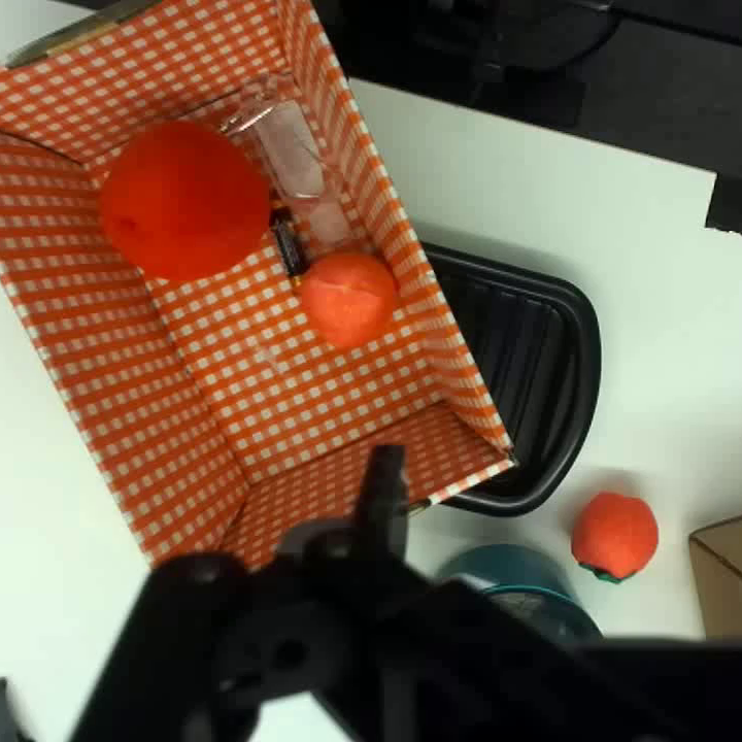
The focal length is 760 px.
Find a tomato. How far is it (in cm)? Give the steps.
Pixel: (186, 204)
Opposite edges: (129, 260), (239, 149)
Size in pixels = √((239 - 129)² + (260 - 149)²) = 156 px
Real size ≈ 8.1 cm
Depth = focal length · real size / size in pixels = 760 · 8.1 / 156 = 39.5 cm
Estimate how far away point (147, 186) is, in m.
0.371
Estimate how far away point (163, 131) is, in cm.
38.4
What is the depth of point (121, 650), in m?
0.093
